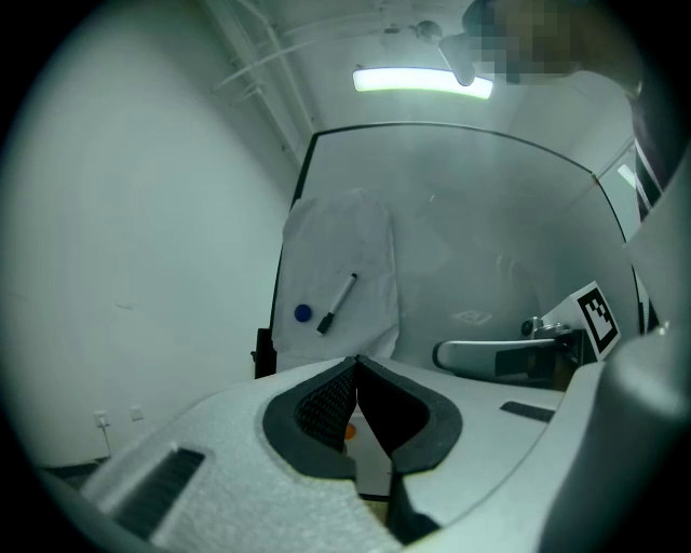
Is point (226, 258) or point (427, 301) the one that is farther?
point (226, 258)

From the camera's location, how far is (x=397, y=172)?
1.032 feet

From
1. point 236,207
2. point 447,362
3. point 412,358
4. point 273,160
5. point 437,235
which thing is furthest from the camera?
point 273,160

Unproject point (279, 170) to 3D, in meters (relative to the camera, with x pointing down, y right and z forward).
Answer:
(-1.498, -0.989, 1.958)

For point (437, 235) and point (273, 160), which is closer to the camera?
point (437, 235)

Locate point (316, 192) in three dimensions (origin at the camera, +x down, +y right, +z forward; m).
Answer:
(-0.187, -0.073, 0.338)

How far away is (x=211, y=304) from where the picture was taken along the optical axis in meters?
1.07

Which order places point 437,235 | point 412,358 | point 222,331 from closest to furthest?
point 412,358 → point 437,235 → point 222,331

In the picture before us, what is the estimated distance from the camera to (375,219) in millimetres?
272

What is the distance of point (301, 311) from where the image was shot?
0.26 metres

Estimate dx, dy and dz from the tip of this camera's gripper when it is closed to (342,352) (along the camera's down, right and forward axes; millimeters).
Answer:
(62, -18, 122)

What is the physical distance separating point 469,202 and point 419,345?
28.5 cm

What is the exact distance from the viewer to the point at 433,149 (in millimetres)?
318

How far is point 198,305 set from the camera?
0.96m

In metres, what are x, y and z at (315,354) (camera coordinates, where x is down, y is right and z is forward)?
(0.124, -0.053, 0.241)

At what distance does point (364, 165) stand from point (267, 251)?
177.9 cm

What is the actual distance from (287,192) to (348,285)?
98.34 inches

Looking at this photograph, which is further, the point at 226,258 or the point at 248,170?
the point at 248,170

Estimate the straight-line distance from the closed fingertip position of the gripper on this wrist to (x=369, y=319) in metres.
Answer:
0.13

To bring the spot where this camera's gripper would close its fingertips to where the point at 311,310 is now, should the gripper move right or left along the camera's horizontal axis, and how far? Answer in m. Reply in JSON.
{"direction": "left", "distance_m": 0.070}

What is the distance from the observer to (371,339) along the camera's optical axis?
227 mm

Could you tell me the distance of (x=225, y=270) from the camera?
1.23 metres

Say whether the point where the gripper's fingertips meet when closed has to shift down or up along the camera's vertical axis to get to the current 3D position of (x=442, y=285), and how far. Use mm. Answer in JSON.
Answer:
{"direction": "up", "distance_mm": 39}

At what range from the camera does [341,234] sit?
0.28m

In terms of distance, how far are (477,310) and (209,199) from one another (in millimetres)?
1763

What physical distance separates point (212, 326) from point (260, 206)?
1.37 metres

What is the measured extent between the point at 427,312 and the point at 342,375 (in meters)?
0.19
